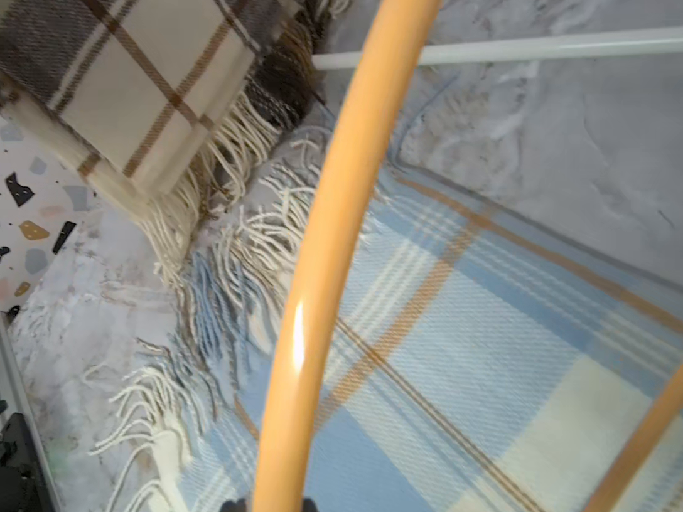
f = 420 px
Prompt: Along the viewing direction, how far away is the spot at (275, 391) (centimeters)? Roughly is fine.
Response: about 7 cm

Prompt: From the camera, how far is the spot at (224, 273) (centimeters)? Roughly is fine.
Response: about 38 cm

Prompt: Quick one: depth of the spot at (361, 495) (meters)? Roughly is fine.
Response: about 0.24 m

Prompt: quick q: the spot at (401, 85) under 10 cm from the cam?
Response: yep

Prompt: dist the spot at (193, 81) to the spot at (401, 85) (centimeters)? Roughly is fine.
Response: about 33 cm

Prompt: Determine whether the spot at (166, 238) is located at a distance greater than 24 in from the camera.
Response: nope

